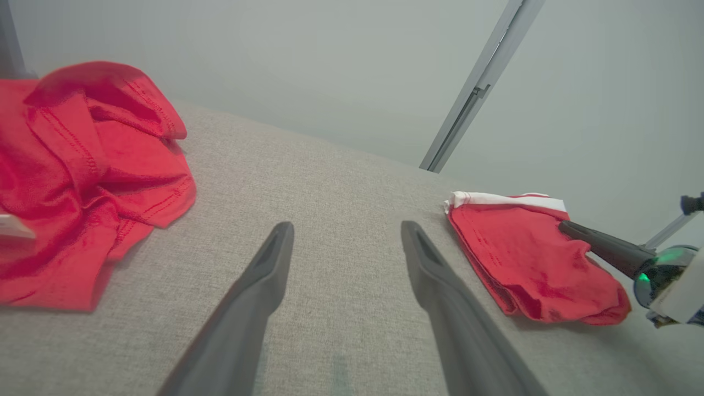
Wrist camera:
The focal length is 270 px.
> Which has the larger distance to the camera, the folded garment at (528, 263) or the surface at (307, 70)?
The surface at (307, 70)
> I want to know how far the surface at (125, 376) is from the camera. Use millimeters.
121 mm
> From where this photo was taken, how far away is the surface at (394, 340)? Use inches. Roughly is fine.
7 in
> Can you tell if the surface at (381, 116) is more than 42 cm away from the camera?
Yep
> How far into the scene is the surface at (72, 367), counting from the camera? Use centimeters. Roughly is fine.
12 cm
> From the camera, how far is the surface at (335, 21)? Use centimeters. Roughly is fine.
54 cm
